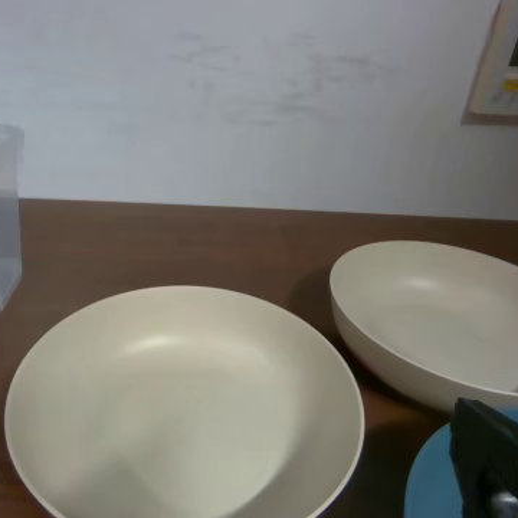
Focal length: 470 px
In the photo, the bowl at (x=459, y=325) is found to the right of the gripper.
The estimated depth of the bowl at (x=459, y=325) from the camera is 16 inches.
